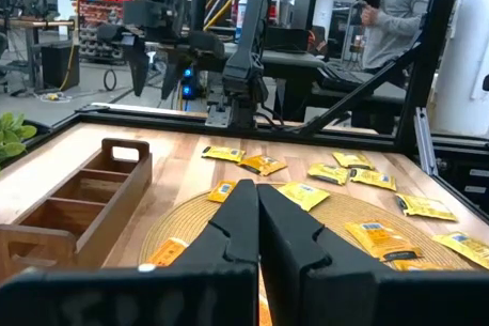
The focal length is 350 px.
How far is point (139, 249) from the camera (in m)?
0.41
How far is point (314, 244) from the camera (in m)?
0.07
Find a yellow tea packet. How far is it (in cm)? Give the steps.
Location: (421, 206)
Edges: (398, 203), (449, 210)
Size in pixels = √((449 - 398)² + (210 - 203)²) = 51 px
Actual size ≈ 7.8 cm
Distance from the camera = focal length × actual size / size in pixels = 350 × 7.8 / 51 = 53.5 cm
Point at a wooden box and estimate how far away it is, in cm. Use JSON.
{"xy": [62, 235], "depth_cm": 29.7}
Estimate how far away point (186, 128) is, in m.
0.80
